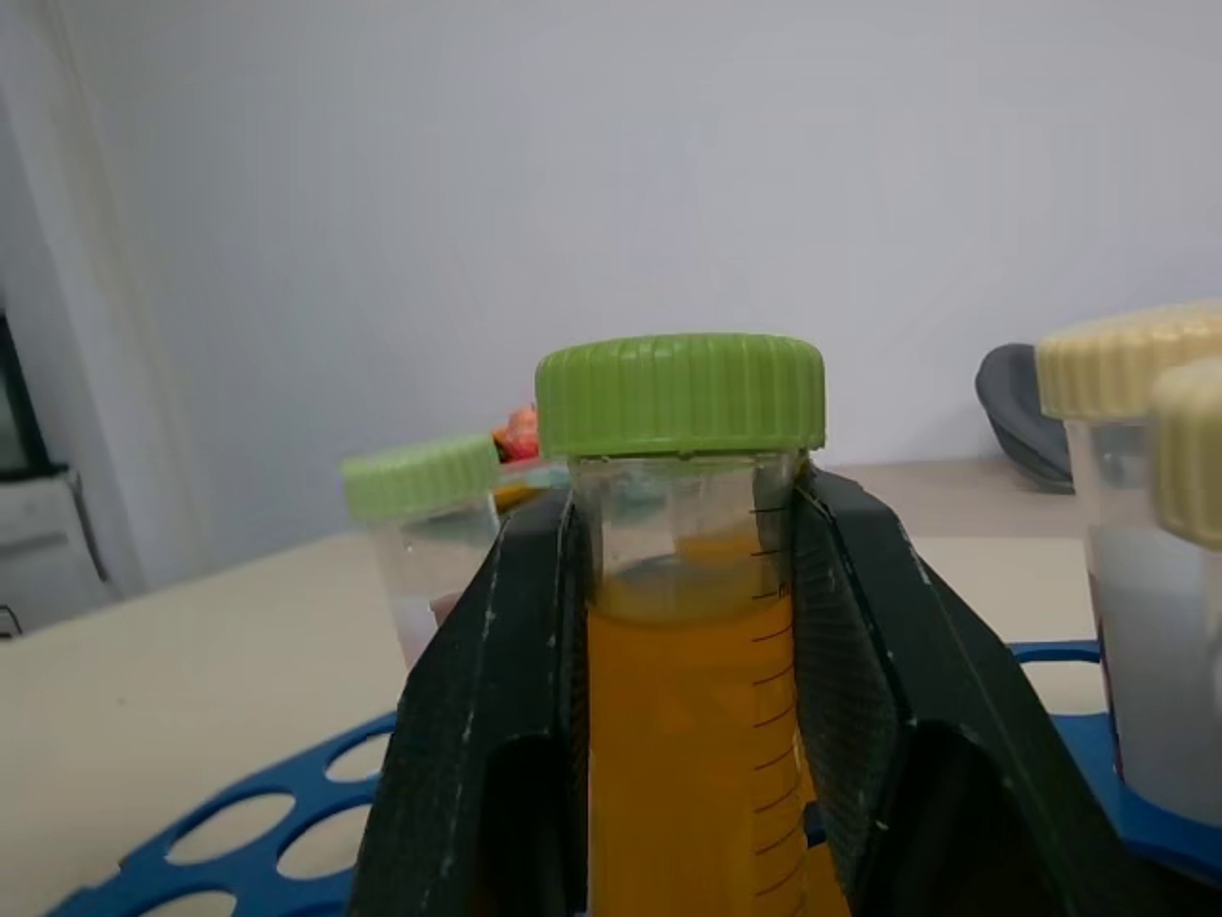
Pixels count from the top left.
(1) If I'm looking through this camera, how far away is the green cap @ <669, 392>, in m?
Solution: 0.076
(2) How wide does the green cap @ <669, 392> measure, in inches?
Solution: 0.5
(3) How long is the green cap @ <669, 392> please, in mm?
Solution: 32
